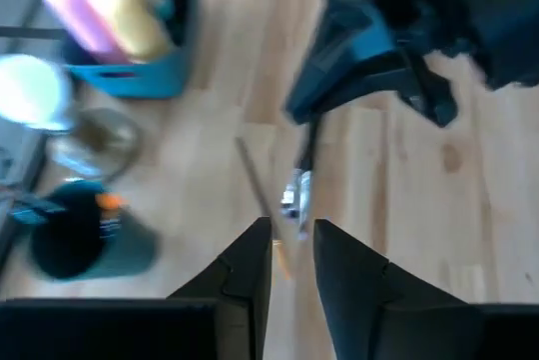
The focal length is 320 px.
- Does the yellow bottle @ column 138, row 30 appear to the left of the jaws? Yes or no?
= Yes.
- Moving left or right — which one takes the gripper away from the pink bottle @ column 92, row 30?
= right
